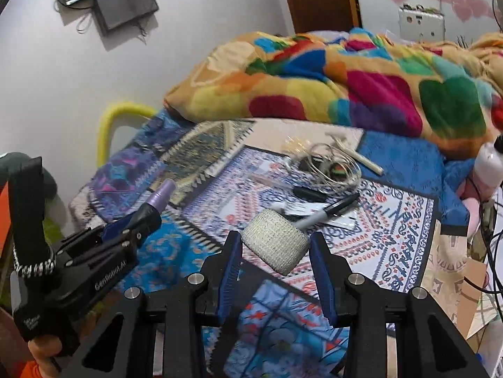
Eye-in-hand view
the white bandage roll measured width - 0.034 m
the white bandage roll depth (from camera) - 0.112 m
depth to the colourful blanket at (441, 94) - 0.290 m
